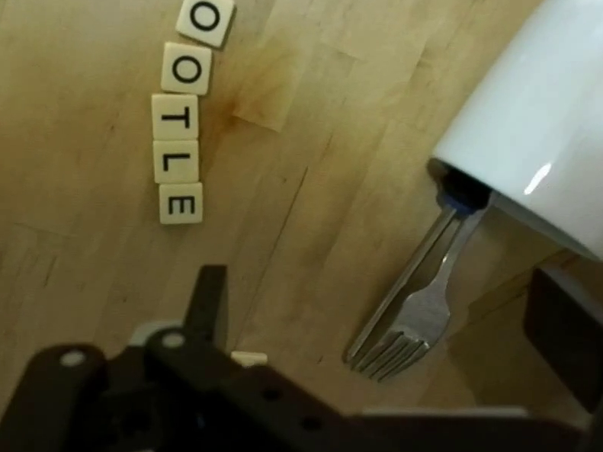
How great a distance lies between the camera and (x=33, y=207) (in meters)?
0.23

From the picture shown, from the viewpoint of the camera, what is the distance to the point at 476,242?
296 millimetres

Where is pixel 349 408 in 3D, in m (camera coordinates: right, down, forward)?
(0.027, 0.103, 0.316)

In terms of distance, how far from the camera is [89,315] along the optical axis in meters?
0.25

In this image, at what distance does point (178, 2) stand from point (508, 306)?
0.758 feet

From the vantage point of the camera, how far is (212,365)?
0.342ft

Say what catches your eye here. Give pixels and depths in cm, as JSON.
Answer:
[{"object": "fork", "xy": [422, 312], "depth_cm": 29.1}, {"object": "white cup", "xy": [601, 96], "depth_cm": 20.4}, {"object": "thin metal shaft", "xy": [400, 283], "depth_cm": 29.1}]

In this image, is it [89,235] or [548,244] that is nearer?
[89,235]

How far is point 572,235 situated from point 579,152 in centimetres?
3.0

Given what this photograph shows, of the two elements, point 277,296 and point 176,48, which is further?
point 277,296

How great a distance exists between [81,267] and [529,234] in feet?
0.74

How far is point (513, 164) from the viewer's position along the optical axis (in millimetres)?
214

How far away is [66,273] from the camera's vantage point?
0.24 metres

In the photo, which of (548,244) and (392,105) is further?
(548,244)

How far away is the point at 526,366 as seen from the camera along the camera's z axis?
0.34 m

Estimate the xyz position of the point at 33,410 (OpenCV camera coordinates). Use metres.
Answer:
(-0.044, 0.031, 0.091)

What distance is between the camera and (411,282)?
0.954ft

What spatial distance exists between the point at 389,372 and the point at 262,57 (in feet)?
0.60
